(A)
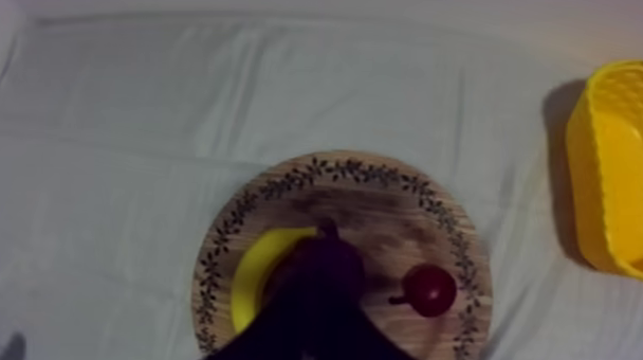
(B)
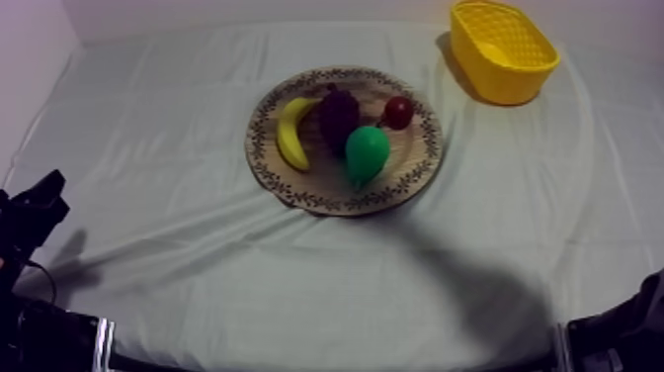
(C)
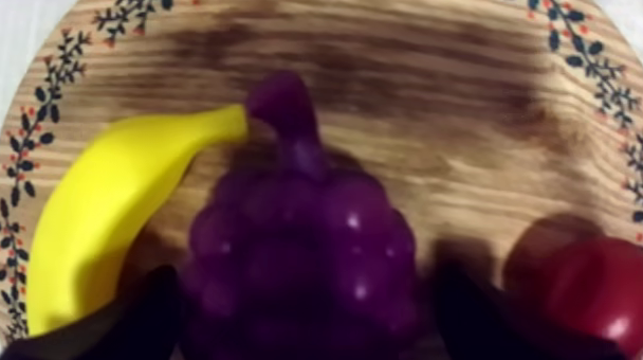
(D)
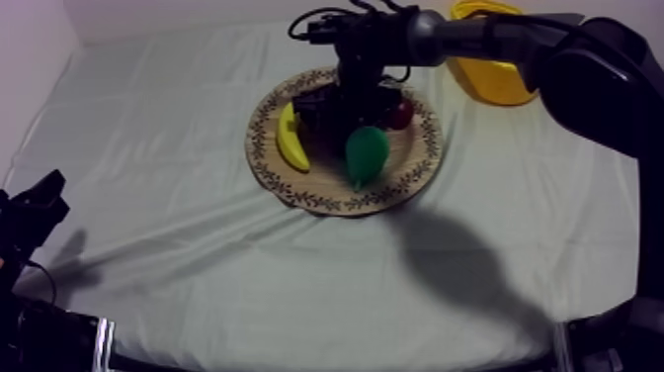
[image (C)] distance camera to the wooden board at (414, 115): 131 mm
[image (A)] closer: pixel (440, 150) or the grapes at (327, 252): the grapes at (327, 252)
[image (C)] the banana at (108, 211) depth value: 111 mm
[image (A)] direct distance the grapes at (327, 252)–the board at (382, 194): 88 mm
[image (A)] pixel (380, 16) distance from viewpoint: 467 mm
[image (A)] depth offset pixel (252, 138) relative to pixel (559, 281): 83 mm
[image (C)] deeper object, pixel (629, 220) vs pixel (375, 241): pixel (629, 220)
